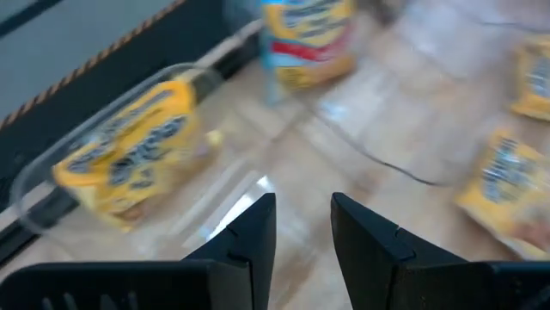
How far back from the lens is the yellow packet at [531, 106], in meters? 0.36
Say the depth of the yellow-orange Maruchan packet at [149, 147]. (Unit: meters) 0.22
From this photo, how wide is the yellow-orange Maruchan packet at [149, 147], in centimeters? 12
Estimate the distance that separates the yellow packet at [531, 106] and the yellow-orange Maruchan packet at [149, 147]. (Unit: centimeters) 46
